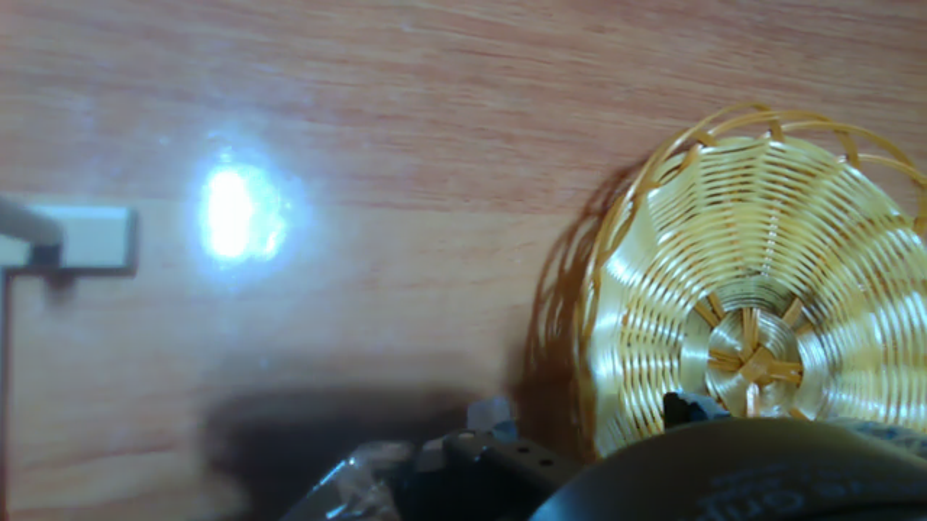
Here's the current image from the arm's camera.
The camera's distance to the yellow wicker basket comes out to 28.8 centimetres.
